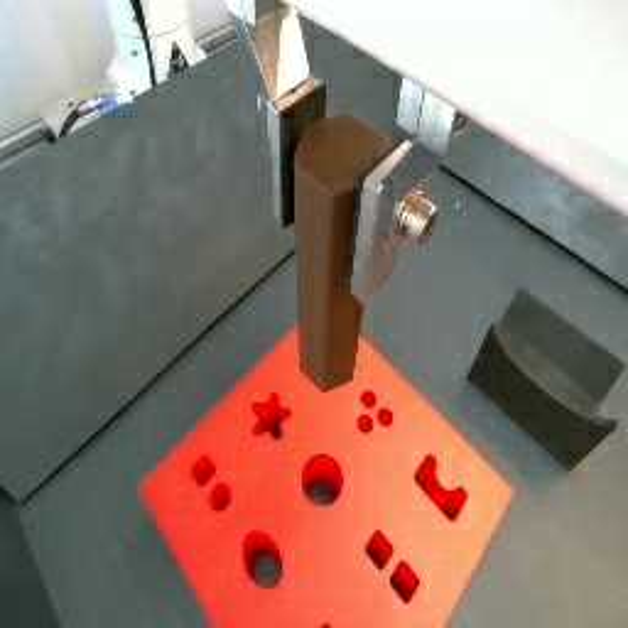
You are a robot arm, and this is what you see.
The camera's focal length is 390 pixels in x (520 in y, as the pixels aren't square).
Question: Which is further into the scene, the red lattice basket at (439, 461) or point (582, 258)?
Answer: red lattice basket not found

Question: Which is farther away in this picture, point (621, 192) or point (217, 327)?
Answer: point (217, 327)

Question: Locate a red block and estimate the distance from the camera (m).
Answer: (320, 538), 0.31 m

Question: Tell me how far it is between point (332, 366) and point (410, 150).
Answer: 0.10 m

